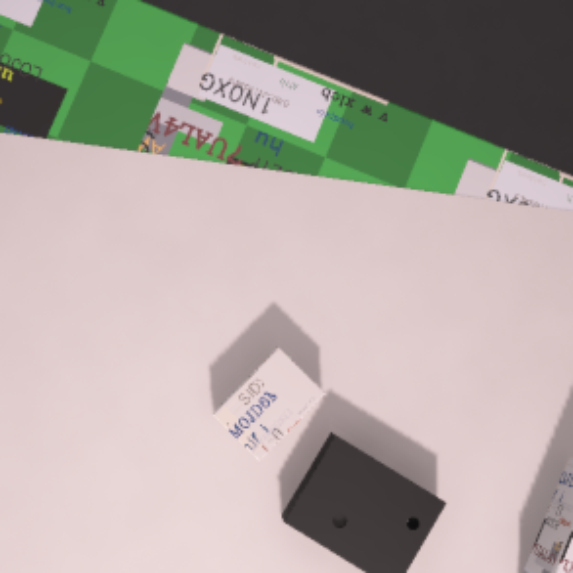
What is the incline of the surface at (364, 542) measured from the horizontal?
Roughly 0°.
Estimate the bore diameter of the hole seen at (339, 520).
Roughly 9 millimeters.
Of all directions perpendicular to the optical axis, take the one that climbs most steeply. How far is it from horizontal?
Roughly 9°.
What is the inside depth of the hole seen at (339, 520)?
Roughly 3 millimeters.
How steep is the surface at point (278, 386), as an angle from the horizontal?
Roughly 0°.
